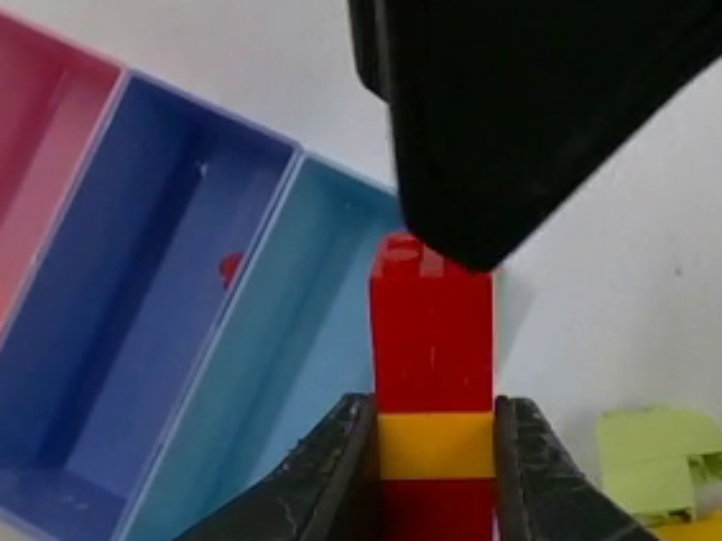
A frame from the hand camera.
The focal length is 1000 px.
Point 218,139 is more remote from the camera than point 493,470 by 32.8 cm.
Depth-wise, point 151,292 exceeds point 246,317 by 6.9 cm.
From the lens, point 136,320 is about 43.9 cm away.
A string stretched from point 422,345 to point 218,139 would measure 31.9 cm.
